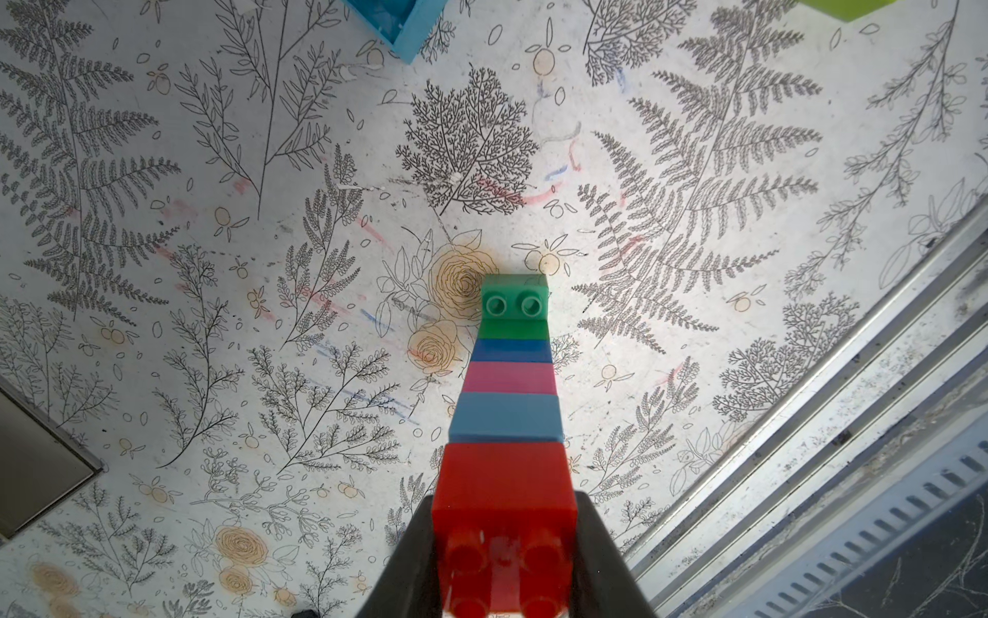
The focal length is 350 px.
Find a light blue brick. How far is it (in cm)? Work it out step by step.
Pixel: (492, 417)
Opposite edges: (453, 417), (560, 417)
Apparent span = 560 - 453 = 107 px
Actual span ≈ 3.0 cm
Depth = focal length * actual span / apparent span = 350 * 3.0 / 107 = 9.8 cm
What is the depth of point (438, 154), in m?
0.161
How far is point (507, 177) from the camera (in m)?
0.162
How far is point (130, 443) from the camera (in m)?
0.231
